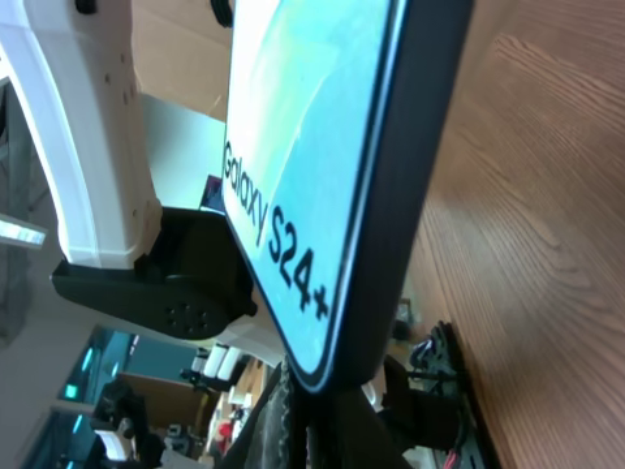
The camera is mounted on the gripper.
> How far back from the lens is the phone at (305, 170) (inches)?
2.2 in
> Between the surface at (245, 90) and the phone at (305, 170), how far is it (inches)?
1.6 in
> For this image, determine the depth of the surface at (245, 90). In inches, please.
3.5 in
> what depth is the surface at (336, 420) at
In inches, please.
2.7 in
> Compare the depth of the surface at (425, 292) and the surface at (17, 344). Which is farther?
the surface at (17, 344)
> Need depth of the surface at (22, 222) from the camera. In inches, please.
139.6 in
